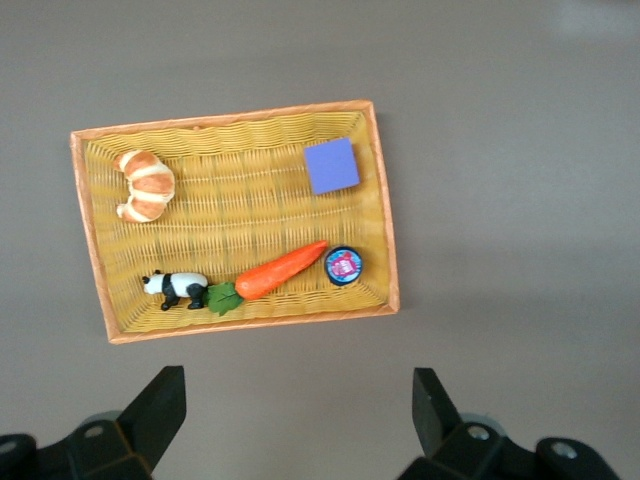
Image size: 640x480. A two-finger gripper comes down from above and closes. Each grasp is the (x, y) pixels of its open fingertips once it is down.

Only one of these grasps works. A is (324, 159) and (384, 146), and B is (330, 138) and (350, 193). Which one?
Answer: B

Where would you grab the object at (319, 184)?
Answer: [[300, 176], [360, 161]]

